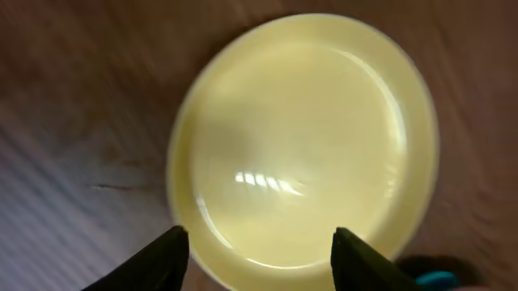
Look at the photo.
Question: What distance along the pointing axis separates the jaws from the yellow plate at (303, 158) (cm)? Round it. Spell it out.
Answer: Nine centimetres

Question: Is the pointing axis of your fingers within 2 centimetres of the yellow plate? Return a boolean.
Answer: False

